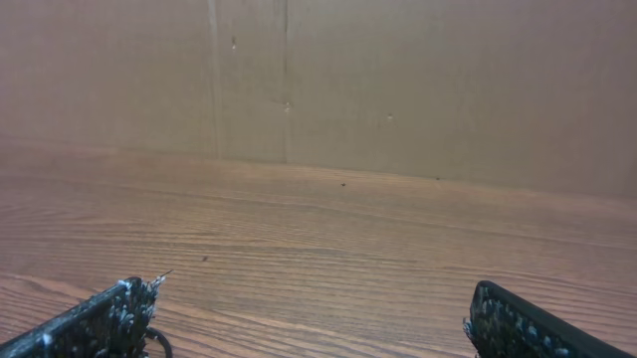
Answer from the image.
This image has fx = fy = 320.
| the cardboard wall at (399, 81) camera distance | 56.0 cm |
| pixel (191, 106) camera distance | 64.8 cm |
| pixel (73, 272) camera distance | 36.0 cm |
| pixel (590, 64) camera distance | 50.0 cm |
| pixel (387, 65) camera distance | 55.4 cm |
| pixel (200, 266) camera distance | 37.5 cm |
